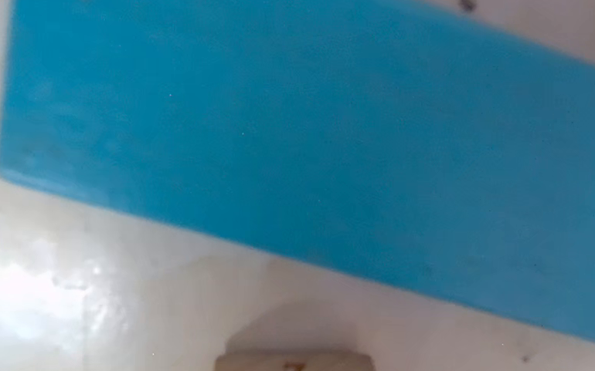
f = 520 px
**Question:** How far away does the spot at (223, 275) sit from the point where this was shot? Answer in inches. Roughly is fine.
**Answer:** 3 in

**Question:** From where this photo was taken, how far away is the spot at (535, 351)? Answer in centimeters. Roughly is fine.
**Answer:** 9 cm

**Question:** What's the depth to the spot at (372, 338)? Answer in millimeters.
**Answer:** 82 mm

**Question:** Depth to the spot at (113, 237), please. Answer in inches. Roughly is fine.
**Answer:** 3 in

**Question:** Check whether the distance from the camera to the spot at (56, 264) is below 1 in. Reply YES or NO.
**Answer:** NO

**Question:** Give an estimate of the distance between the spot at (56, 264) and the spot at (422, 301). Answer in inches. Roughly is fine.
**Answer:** 2 in

